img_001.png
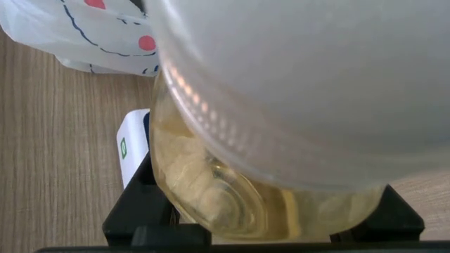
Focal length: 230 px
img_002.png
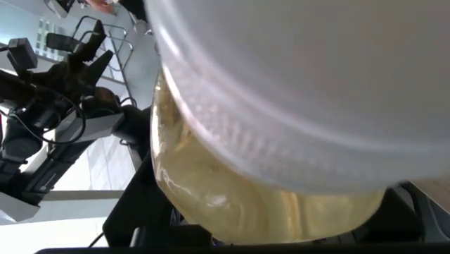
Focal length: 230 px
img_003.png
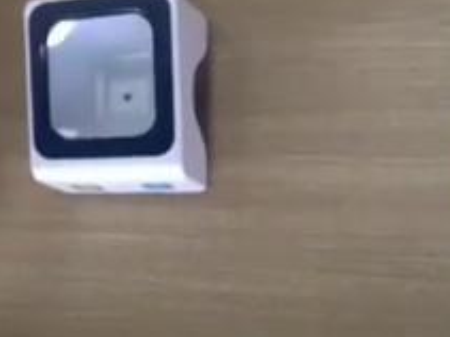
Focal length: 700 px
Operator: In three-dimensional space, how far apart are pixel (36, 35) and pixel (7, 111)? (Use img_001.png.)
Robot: Approx. 6.7 cm.
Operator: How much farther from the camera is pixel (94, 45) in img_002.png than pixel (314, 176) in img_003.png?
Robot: 12.3 cm.
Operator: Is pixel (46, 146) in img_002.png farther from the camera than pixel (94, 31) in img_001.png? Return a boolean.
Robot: True
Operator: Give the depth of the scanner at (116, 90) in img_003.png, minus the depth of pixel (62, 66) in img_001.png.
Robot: 14.7 cm.
